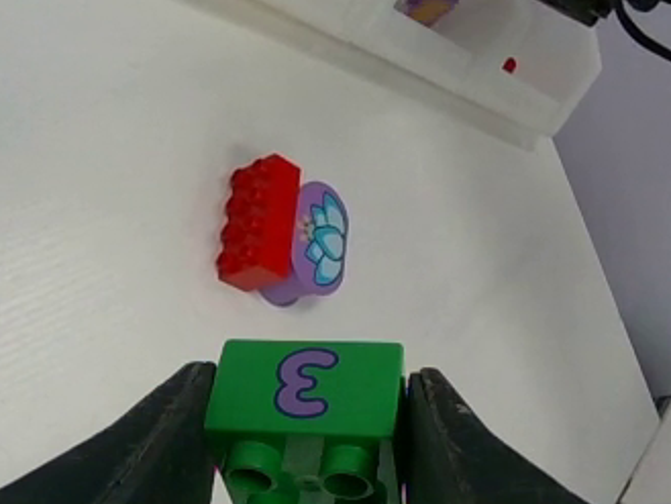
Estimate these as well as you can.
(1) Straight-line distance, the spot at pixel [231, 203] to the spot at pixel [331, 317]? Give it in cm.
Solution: Somewhere around 9.0 centimeters.
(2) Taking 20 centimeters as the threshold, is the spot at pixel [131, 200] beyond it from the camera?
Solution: Yes
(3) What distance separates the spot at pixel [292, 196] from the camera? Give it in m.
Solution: Roughly 0.406 meters.
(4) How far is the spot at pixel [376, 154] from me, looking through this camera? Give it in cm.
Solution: Its depth is about 51.9 centimeters.
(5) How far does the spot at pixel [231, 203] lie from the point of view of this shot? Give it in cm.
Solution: 41.0 centimeters from the camera.
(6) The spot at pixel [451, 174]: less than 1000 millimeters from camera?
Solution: Yes
